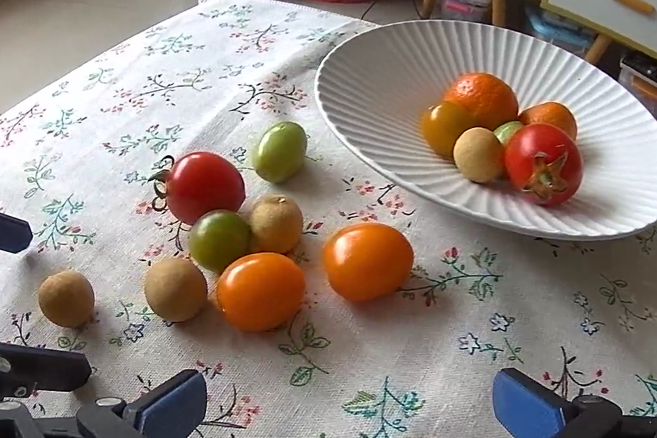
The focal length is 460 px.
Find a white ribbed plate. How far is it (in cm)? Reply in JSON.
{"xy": [375, 84], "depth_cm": 25.5}
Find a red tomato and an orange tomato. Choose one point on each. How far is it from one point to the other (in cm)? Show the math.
Red tomato: at (544, 163), depth ≈ 18.2 cm
Orange tomato: at (369, 260), depth ≈ 18.0 cm
Offset across the image ≈ 8.7 cm
Depth offset = 18.2 − 18.0 = 0.2 cm
Straight-line distance = √(offset across the image² + depth offset²) = √(8.7² + 0.2²) = 8.7 cm
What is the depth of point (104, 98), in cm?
28.9
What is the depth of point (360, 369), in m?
0.17
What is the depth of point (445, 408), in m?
0.17
